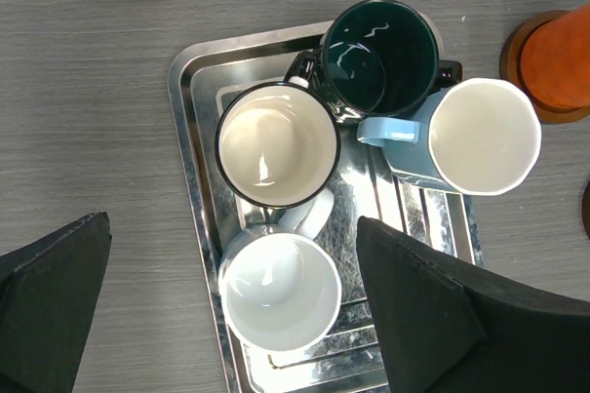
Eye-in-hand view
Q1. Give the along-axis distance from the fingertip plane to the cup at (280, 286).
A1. about 3.3in

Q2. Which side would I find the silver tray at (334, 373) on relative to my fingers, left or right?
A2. right

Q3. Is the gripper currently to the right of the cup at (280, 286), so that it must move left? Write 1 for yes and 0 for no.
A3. 0

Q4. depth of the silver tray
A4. about 15.6in

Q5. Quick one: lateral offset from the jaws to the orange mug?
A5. 10.8in right

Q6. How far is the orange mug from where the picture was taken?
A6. about 13.2in

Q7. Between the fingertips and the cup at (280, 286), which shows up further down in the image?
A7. the cup at (280, 286)

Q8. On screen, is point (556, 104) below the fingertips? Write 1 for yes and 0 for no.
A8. 0

